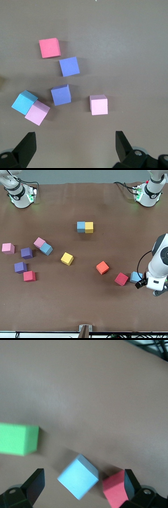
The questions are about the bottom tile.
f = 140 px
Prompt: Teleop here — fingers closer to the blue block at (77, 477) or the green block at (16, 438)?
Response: blue block

